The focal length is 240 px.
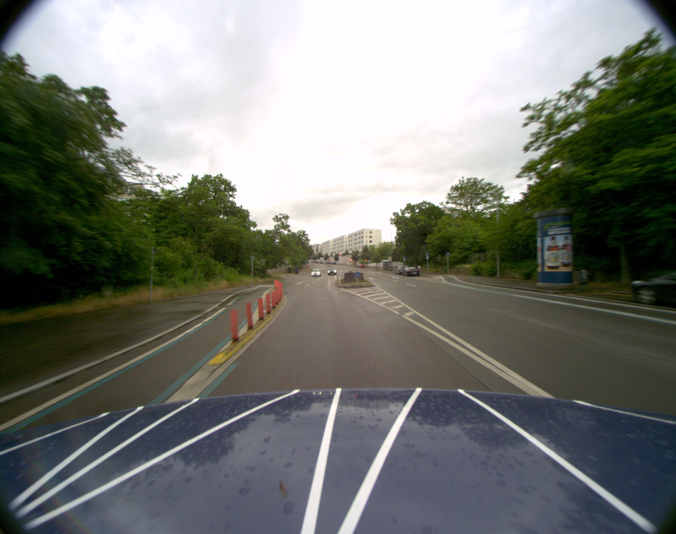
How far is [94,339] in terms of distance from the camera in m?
5.89

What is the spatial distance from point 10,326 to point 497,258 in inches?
1275

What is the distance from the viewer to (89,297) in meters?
10.3

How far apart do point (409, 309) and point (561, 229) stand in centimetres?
968

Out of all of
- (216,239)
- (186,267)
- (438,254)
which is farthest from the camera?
(438,254)

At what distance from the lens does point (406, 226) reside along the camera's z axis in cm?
5050

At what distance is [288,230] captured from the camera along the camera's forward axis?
1515 inches

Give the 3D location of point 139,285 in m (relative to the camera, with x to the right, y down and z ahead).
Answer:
(-11.05, 0.88, 13.15)

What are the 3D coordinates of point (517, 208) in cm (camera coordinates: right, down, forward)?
(1512, -518, 2018)

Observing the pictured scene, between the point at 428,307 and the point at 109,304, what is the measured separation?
13.3 meters

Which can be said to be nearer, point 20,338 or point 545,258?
point 20,338

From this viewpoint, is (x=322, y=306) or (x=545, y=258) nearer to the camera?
(x=322, y=306)

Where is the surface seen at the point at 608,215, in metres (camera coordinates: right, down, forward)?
(13.35, -2.68, 11.77)

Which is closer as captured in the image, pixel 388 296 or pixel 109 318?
pixel 109 318

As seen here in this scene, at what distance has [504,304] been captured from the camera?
375 inches

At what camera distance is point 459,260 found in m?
33.3

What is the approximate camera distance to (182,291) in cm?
1462

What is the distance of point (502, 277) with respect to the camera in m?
22.4

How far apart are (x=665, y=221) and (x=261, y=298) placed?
19.2m

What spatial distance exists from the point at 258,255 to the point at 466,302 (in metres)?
27.4

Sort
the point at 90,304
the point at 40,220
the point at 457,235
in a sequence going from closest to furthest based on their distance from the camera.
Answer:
1. the point at 40,220
2. the point at 90,304
3. the point at 457,235

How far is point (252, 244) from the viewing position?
3206 centimetres

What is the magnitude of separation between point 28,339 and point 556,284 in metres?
19.9
